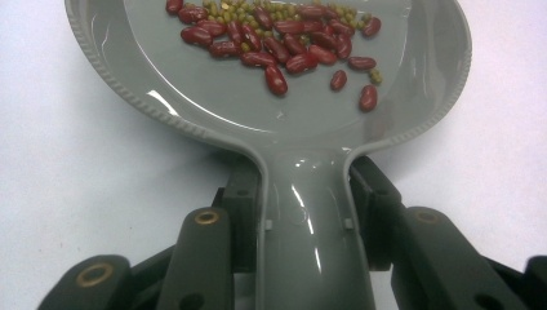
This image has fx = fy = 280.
Work out how far the point at <199, 13> is from the camera's viewpoint.
1: 13.5 centimeters
2: 19.6 centimeters
3: 9.3 centimeters
4: 28.5 centimeters
Answer: 1
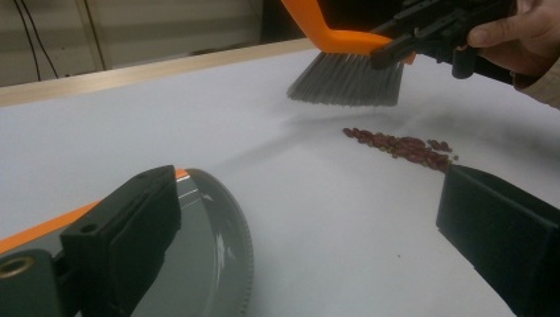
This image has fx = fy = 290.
Work out how far the point at <349, 60> is from the camera's viewpoint.
1: 4.6 centimeters
2: 15.7 centimeters
3: 29.1 centimeters
4: 8.5 centimeters
Answer: 3
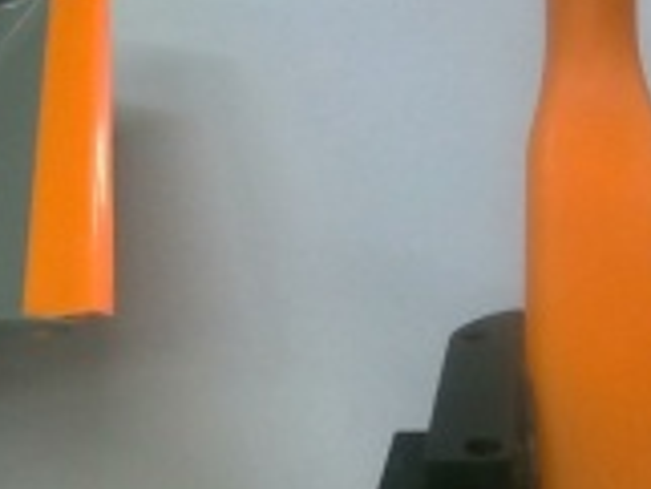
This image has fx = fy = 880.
Work out how far the point at <588, 135> is from the camera's viewpoint.
1: 8.9 centimeters
2: 14.2 centimeters
Answer: 2
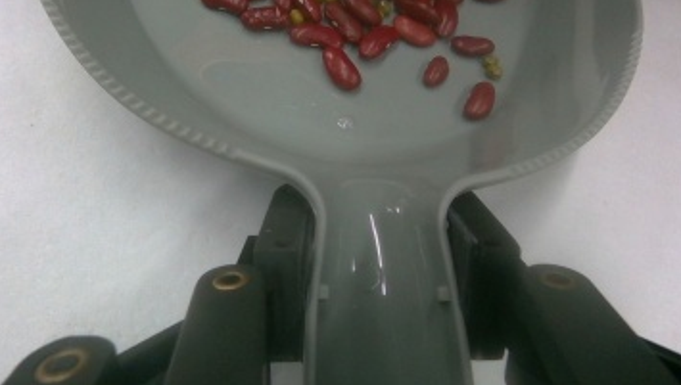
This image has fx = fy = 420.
Work out how far the point at <547, 202> is from the camera's viewpoint.
1: 13.3 centimeters
2: 23.9 centimeters
3: 4.1 centimeters
4: 7.4 centimeters
Answer: 1
